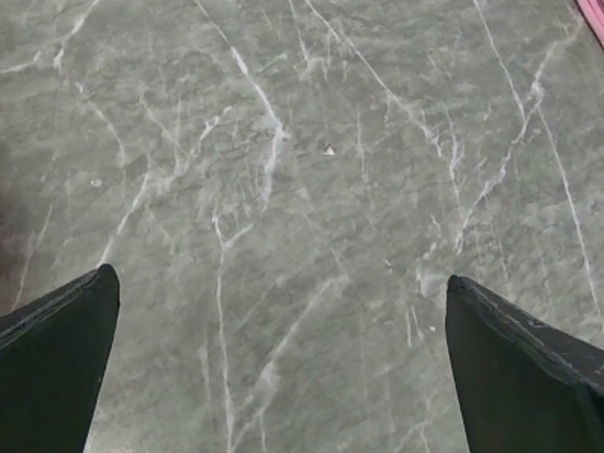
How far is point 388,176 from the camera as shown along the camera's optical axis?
0.472 m

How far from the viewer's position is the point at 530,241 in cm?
47.0

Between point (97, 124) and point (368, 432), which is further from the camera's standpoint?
point (97, 124)

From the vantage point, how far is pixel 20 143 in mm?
418

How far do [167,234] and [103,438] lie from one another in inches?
5.37

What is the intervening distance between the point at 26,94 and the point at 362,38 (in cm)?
29.1

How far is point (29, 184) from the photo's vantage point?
40.5 centimetres

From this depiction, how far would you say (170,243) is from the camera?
0.405 meters

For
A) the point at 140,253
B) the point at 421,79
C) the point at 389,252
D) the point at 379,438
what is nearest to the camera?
the point at 379,438

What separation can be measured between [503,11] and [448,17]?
7.0 centimetres

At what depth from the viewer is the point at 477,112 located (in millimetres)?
528

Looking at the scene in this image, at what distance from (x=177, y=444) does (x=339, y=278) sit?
0.501 ft

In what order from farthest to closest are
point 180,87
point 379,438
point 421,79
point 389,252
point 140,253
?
point 421,79
point 180,87
point 389,252
point 140,253
point 379,438

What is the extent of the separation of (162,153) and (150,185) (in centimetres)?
2.9

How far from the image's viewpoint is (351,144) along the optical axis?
1.575ft

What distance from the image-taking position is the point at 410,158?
48.5cm

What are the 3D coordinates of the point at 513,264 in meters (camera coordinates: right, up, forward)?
(0.163, -0.029, 0.456)

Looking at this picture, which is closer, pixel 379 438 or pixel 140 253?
pixel 379 438

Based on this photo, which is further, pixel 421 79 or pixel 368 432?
pixel 421 79

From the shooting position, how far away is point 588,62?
59.7cm

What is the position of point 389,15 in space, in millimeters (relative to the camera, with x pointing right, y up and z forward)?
(85, 204, 568)

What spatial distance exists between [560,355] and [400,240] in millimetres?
354

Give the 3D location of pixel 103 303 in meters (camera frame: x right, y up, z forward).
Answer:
(-0.047, -0.018, 0.139)
